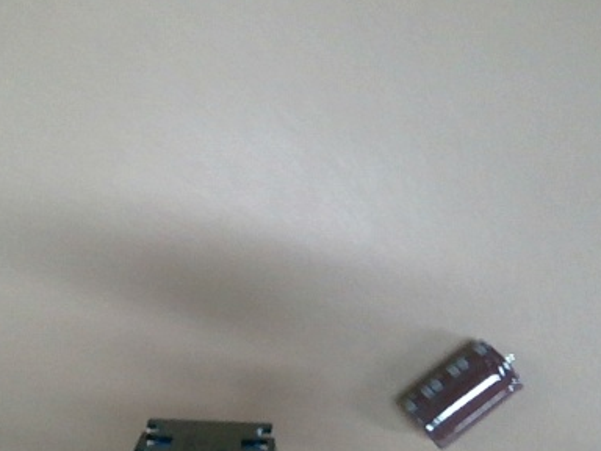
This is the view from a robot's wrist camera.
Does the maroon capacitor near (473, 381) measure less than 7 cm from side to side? yes
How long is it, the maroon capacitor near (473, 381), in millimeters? 51 mm
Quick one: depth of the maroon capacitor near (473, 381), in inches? 11.3 in
